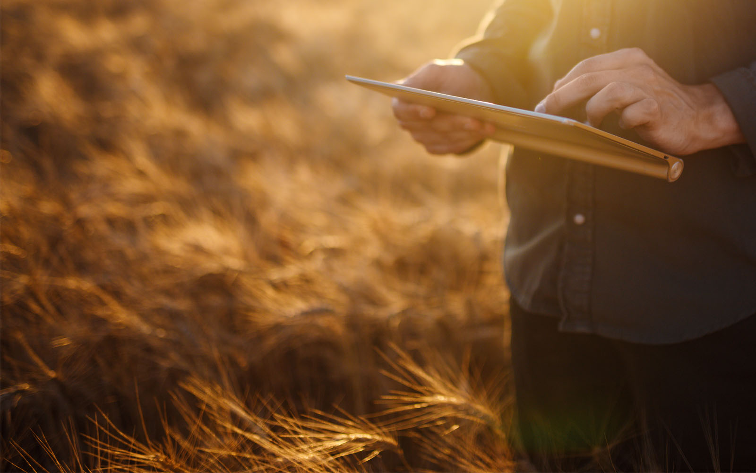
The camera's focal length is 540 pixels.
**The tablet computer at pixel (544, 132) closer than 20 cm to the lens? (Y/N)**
N

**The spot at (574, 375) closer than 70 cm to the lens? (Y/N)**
Y

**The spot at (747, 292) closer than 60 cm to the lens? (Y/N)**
Y

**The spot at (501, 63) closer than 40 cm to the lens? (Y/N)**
N

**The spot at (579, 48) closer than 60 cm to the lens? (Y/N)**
Y

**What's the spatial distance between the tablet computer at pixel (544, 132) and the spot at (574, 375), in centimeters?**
About 26.3 cm, straight-line.

